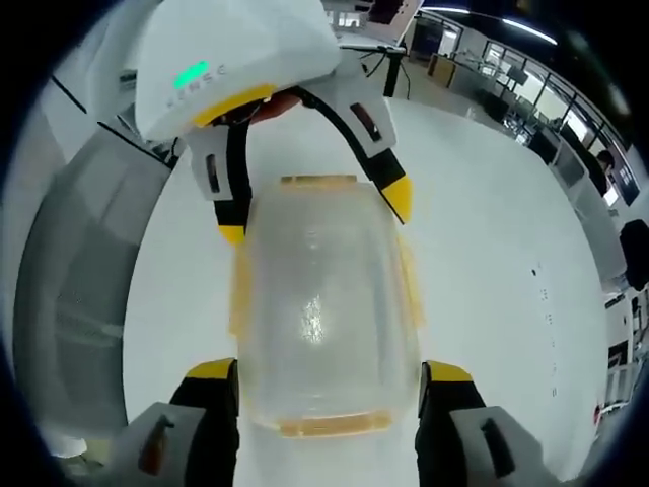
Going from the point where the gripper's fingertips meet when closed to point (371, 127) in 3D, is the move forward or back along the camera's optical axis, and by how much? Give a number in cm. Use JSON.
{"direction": "back", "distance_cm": 2.7}

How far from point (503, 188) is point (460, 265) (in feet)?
0.862

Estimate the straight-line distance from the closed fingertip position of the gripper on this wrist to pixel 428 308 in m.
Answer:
0.117

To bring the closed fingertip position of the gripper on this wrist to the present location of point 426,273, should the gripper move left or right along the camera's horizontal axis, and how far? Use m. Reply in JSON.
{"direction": "right", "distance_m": 0.098}

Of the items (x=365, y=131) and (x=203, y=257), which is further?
(x=203, y=257)

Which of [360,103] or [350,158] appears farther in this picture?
[350,158]

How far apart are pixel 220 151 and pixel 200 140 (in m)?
0.016

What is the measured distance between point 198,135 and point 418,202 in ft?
0.843

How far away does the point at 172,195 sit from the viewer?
251 millimetres

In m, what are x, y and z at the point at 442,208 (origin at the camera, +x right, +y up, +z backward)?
(0.161, 0.070, -0.257)

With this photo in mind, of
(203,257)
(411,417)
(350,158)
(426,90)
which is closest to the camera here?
(411,417)

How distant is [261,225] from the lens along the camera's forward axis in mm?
165

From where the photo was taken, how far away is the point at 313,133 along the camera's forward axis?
1.036 ft

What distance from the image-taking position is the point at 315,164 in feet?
0.911

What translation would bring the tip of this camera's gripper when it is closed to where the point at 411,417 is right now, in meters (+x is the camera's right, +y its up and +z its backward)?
(0.069, -0.093, -0.021)

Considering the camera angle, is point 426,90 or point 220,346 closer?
point 220,346

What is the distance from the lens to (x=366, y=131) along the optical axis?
10.2cm

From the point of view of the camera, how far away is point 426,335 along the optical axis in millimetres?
185

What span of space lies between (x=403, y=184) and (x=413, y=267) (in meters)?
0.111

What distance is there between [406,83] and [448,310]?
3505 mm

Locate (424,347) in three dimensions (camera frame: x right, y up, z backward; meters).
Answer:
(0.096, -0.086, -0.180)

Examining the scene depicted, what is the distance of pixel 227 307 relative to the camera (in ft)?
0.619

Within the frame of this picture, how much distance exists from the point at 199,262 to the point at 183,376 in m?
0.126

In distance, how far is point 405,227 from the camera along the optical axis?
0.238 meters

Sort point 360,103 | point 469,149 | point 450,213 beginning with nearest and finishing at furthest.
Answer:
point 360,103 < point 450,213 < point 469,149

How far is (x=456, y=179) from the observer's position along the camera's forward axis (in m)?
0.292

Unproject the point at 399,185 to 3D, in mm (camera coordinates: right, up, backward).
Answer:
(49, 50, -132)
